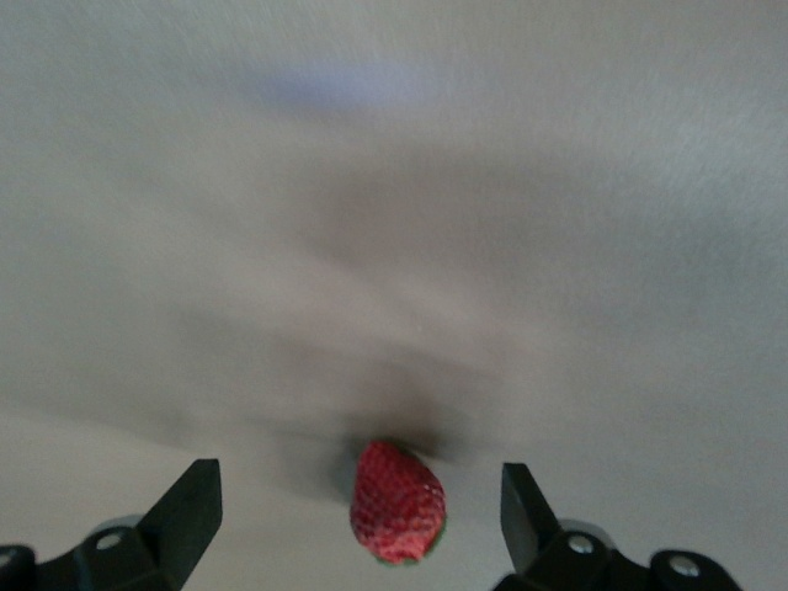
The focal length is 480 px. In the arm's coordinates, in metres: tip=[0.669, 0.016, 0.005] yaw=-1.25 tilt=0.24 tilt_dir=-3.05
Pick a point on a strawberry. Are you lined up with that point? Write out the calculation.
Strawberry: pixel (397, 502)
Going straight down, the gripper lands at: (365, 470)
Gap right in the image ~ 0.011 m
Gap up in the image ~ 0.003 m
Image right, in the arm's axes = (cos(yaw), sin(yaw)) = (cos(-1.25), sin(-1.25)) = (0.315, -0.949)
Image up, in the arm's axes = (-sin(yaw), cos(yaw)) = (0.949, 0.315)
Move = gap right * image right + gap up * image up = 0.011 * (0.315, -0.949) + 0.003 * (0.949, 0.315) = (0.006, -0.009) m
New position = tip + move = (0.669, 0.016) + (0.006, -0.009) = (0.675, 0.007) m
Length of the move = sqrt(0.006**2 + (-0.009)**2) = 0.011 m
Lined up (within 0.02 m)? 0.011 < 0.02, so yes
